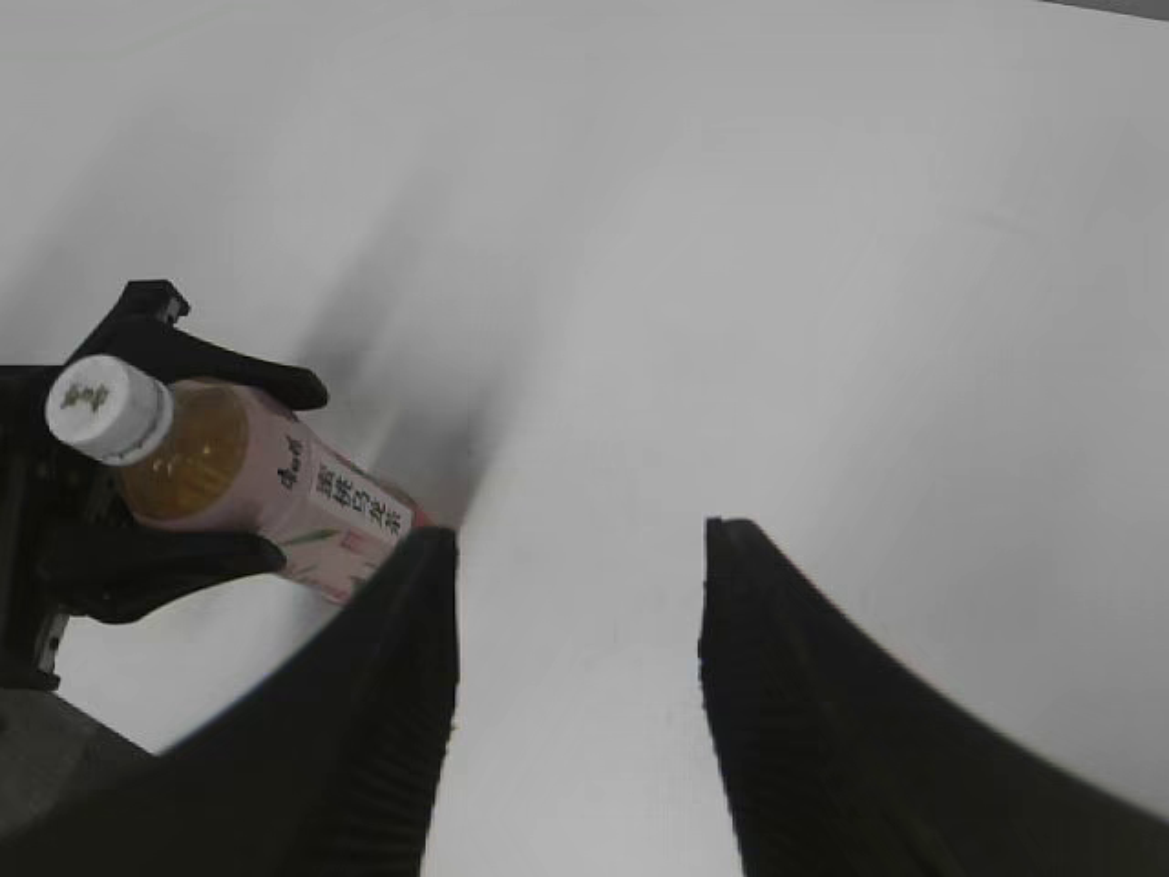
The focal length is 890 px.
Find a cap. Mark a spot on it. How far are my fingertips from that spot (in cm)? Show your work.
Where the fingertips would meet: pixel (580, 593), depth ≈ 12.1 cm
Cap: pixel (106, 410), depth ≈ 25.8 cm
Ahead = object depth - fingertip depth = 25.8 - 12.1 = 13.7 cm
Right of the fingertips ≈ -13.7 cm
Down from the fingertips ≈ -2.4 cm
Distance = sqrt(ahead^2 + right^2 + down^2) = sqrt(13.7^2 + (-13.7)^2 + (-2.4)^2) = 19.5 cm
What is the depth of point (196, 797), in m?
0.064
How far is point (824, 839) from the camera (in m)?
0.070
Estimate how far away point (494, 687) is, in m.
0.428
